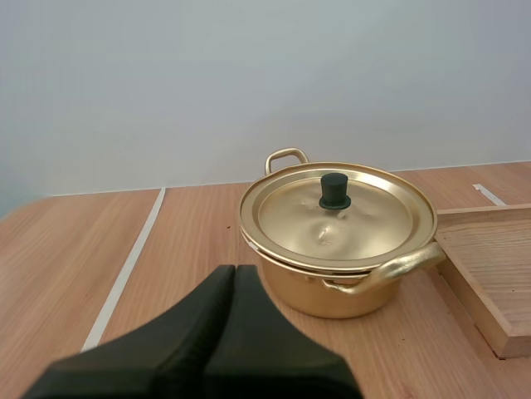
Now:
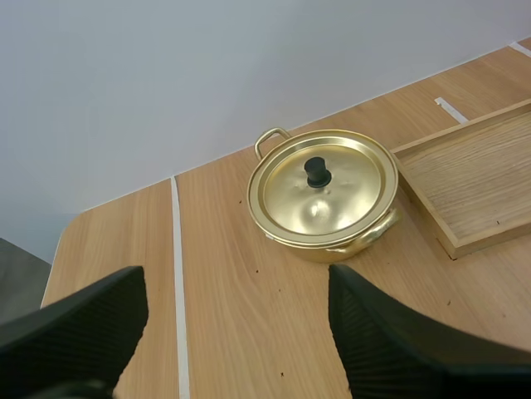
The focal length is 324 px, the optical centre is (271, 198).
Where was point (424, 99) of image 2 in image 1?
[461, 182]
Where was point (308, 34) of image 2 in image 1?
[353, 76]
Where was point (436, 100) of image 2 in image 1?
[475, 186]
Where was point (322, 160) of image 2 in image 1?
[345, 176]
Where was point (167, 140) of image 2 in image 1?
[173, 143]
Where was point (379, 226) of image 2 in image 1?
[410, 257]
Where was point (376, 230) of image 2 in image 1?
[404, 261]
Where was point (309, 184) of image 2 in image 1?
[321, 205]
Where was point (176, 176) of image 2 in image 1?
[167, 188]
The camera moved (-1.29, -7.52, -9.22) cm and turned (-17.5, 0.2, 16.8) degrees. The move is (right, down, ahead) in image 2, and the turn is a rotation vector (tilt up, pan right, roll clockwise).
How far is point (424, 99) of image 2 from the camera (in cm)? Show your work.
In image 1: (461, 182)
Lens distortion: small
Without the rotation = (461, 182) rotated by (17.5, -0.2, -16.8) degrees = (448, 18)
Disparity in y = 18 - 99 = -81 px
Pixels from centre = 18 - 198 = -180 px
Depth = (focal length * move down - pixels from centre * move ahead) / disparity = (324 * (-7.52) - (-180) * (-9.22)) / (-81) = (-2436.48 - 1659.6) / (-81) = -4096.08 / (-81) = 50.6 cm
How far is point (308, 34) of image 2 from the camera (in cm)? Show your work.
In image 1: (353, 76)
Lens distortion: small
Without the rotation = (353, 76) rotated by (17.5, -0.2, -16.8) degrees = (305, -79)
Disparity in y = -79 - 34 = -113 px
Pixels from centre = -79 - 198 = -277 px
Depth = (focal length * move down - pixels from centre * move ahead) / disparity = (324 * (-7.52) - (-277) * (-9.22)) / (-113) = (-2436.48 - 2553.94) / (-113) = -4990.42 / (-113) = 44.2 cm
